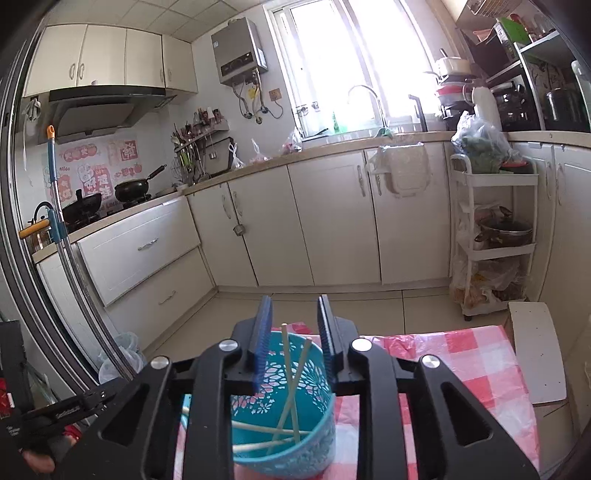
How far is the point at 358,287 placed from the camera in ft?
3.825

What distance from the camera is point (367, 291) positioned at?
115.6cm

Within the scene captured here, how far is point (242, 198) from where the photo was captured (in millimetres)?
1182

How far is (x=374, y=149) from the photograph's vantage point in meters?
0.869

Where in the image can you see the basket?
(318,454)

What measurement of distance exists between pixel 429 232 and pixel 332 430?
989 mm

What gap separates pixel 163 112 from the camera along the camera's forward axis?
1539 mm

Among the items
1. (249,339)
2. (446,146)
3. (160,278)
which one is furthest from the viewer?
(160,278)

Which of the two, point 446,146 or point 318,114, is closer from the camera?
point 446,146

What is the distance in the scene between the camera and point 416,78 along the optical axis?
3.447ft

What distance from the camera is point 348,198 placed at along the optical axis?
997 millimetres

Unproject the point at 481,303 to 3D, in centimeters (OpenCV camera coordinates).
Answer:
(77.1, 23.6, 68.6)

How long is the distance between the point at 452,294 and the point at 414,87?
1315mm

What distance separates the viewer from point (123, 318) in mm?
847

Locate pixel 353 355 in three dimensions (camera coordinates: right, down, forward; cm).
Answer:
(2.2, 4.0, 7.6)

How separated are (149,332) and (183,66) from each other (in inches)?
80.95

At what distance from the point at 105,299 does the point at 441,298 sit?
1.628 metres

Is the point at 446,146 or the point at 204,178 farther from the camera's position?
the point at 204,178
